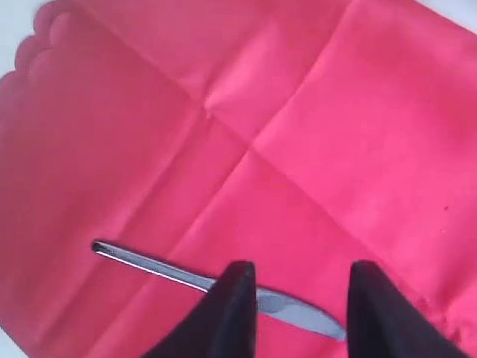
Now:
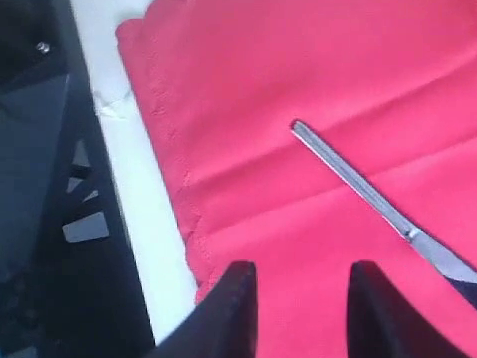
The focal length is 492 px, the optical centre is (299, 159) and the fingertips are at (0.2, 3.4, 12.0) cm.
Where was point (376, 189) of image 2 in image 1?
[175, 265]
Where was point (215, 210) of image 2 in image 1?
[66, 352]
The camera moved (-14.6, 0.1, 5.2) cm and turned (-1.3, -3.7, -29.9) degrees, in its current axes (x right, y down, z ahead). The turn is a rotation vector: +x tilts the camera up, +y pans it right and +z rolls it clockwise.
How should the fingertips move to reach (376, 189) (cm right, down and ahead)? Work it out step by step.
Match in image 1: (175, 265)
Lens distortion: small
Without the rotation = (175, 265) rotated by (1.3, 3.7, 29.9) degrees = (175, 186)
Shift in x = 175 - 376 = -201 px
Pixels from centre = 175 - 299 = -124 px
Depth = (focal length * move right - pixels from centre * move ahead) / shift = (492 * (-14.6) - (-124) * 5.2) / (-201) = (-7183.2 - (-644.8)) / (-201) = -6538.4 / (-201) = 32.5 cm
Right of the camera = (x - centre x) * depth / focal length = (376 - 299) * 32.5 / 492 = 5.1 cm
Down from the camera = (y - centre y) * depth / focal length = (189 - 159) * 32.5 / 492 = 2.0 cm
From the fingertips = (right, down, depth) - fingertips = (5.1, 2.0, 32.5) - (0.2, 3.4, 12.0) = (4.9, -1.4, 20.5) cm
Between the fingers? no
